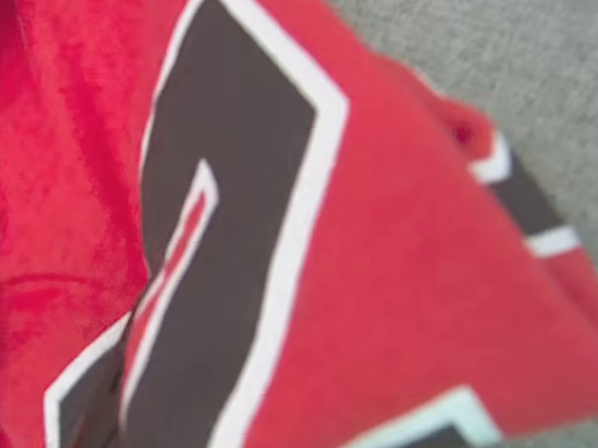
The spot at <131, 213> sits 11.0 cm from the camera.
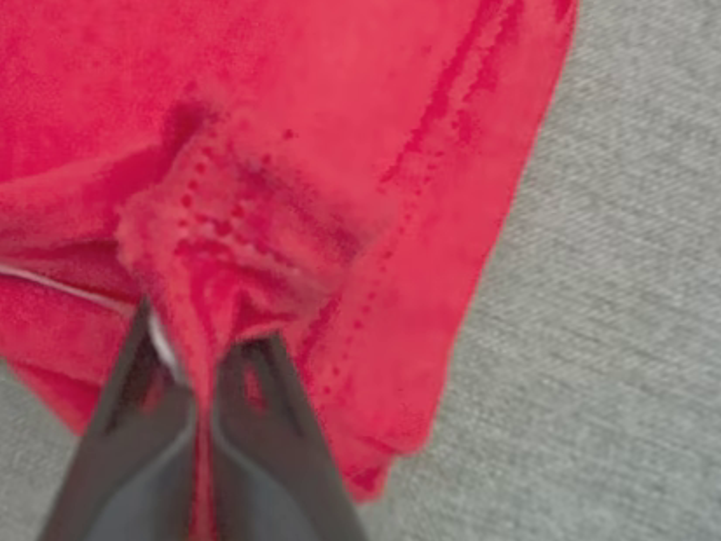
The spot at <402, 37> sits 14.1 cm from the camera.
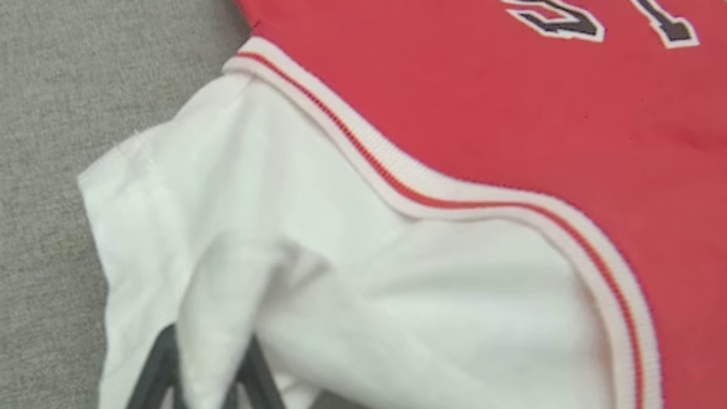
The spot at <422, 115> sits 21.5 cm from the camera.
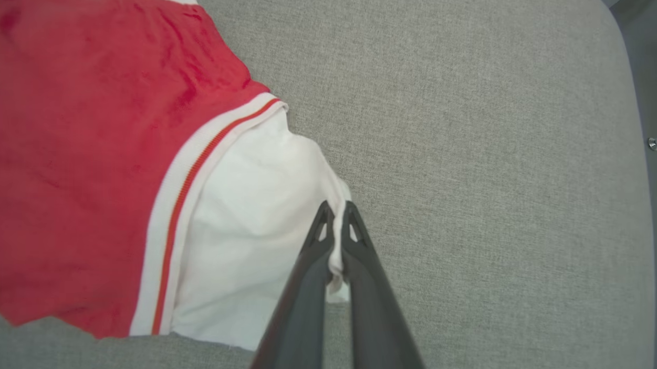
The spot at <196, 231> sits 13.6 cm from the camera.
